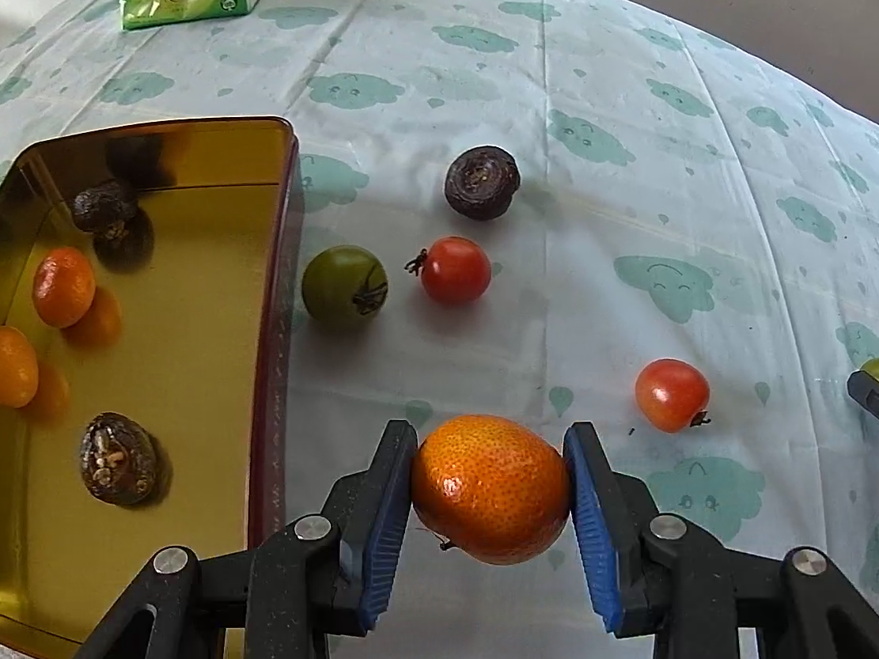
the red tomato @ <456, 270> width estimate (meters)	0.033
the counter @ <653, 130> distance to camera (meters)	0.348
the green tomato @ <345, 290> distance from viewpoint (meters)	0.188
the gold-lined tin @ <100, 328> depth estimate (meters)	0.180
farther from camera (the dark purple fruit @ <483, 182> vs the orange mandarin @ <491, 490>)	dark purple fruit
